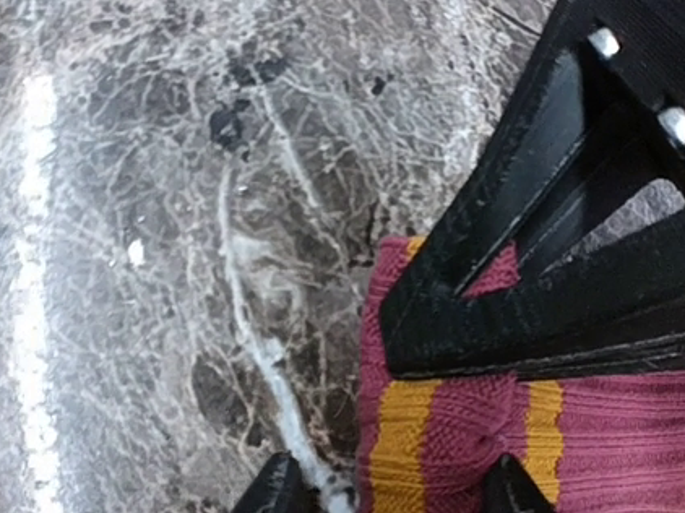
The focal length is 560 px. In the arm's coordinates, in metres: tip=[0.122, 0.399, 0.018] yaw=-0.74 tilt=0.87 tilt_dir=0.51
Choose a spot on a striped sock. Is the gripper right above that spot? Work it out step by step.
Striped sock: pixel (603, 453)
Going straight down, the gripper lands at: (394, 478)
Error right in the image ≈ 0.051 m
Error up in the image ≈ 0.001 m
Image right, in the arm's axes = (cos(yaw), sin(yaw)) = (cos(-0.74), sin(-0.74)) = (0.738, -0.674)
Image up, in the arm's axes = (-sin(yaw), cos(yaw)) = (0.674, 0.738)
Move = error right × image right + error up × image up = 0.051 × (0.738, -0.674) + 0.001 × (0.674, 0.738) = (0.038, -0.034) m
New position = tip + move = (0.122, 0.399) + (0.038, -0.034) = (0.160, 0.365) m
Distance to move = √(0.038² + (-0.034)²) = 0.051 m
Lined up (within 0.02 m)? 0.051 ≥ 0.02, so no
